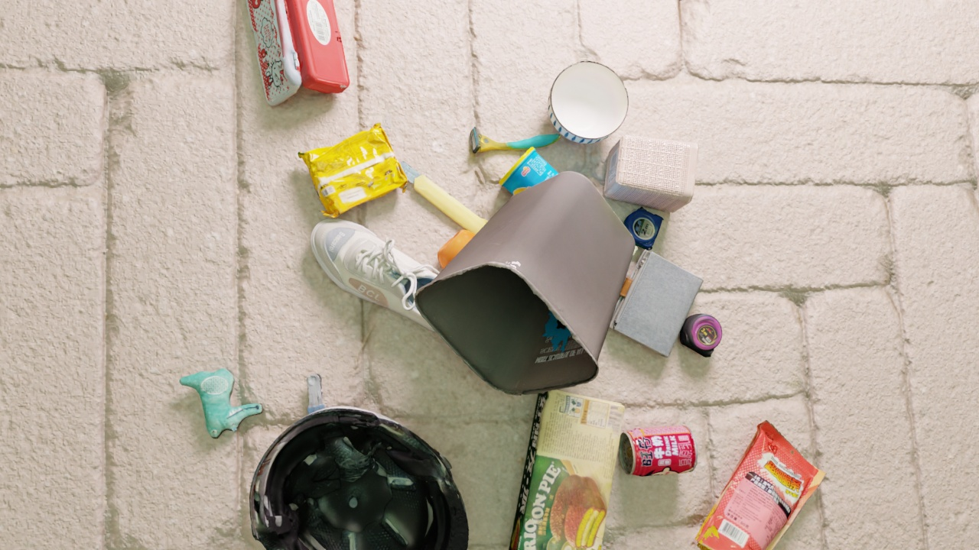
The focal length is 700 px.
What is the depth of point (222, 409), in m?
0.914
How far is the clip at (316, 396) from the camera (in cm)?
95.2
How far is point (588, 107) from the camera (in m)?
0.999
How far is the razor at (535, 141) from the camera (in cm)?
103.0
